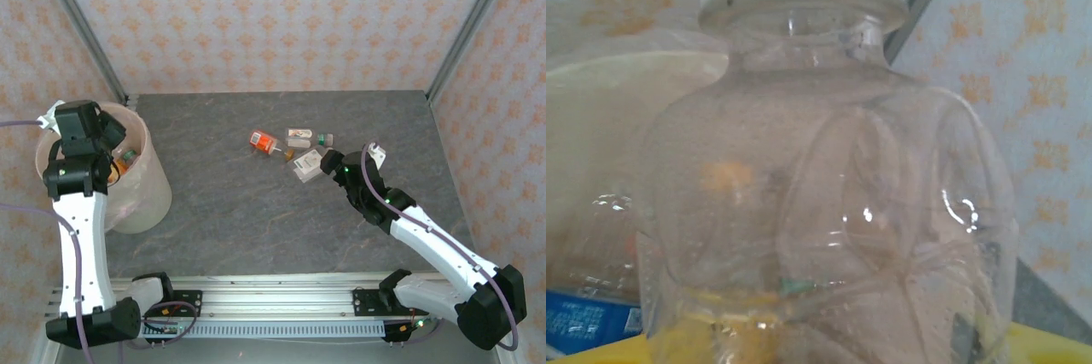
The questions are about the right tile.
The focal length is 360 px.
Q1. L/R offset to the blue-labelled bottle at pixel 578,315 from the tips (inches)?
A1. left by 5.2

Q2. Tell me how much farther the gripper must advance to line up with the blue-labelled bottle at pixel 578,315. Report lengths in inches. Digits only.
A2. 2.8

